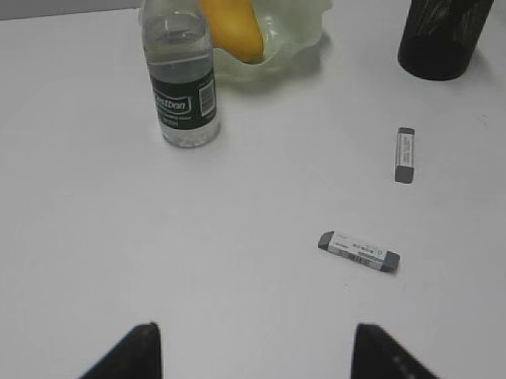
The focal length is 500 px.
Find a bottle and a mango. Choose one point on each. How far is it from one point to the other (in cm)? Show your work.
Bottle: at (177, 43), depth ~ 41.2 cm
Mango: at (231, 17), depth ~ 55.2 cm
Gap in the image plane ~ 8.8 cm
Depth gap = 55.2 - 41.2 = 14.0 cm
Distance = sqrt(gap in the image plane**2 + depth gap**2) = sqrt(8.8**2 + 14.0**2) = 16.5 cm
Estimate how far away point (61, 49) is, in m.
0.602
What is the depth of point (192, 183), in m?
0.463
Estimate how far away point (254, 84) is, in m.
0.553
